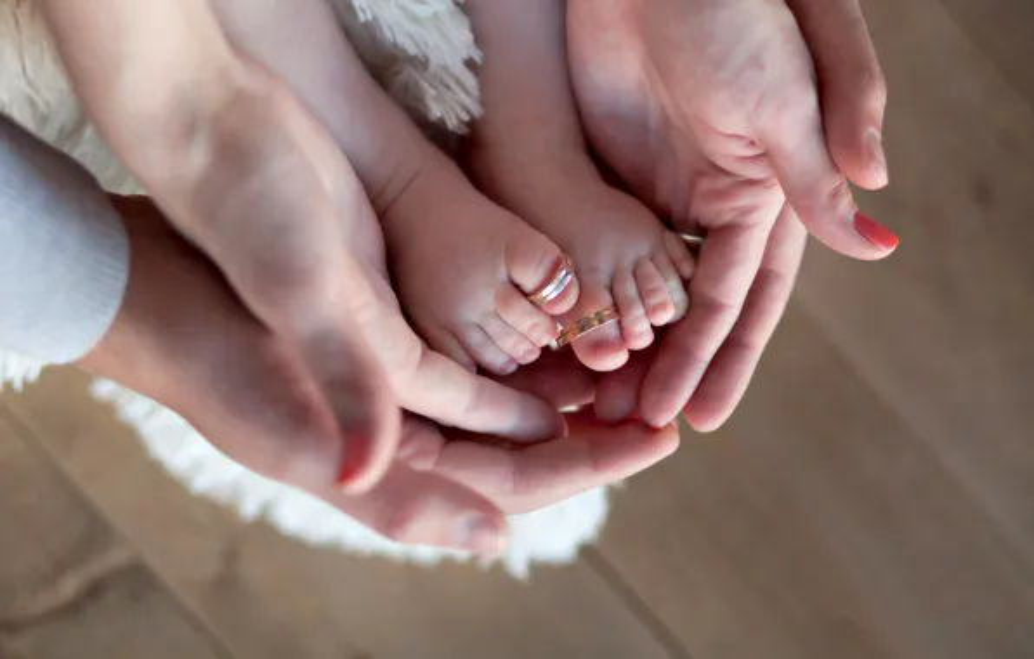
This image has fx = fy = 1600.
distance from camera to the gold ring at pixel 585,326:
42.9 centimetres
longest extent of the gold ring at pixel 585,326:
2.0 centimetres
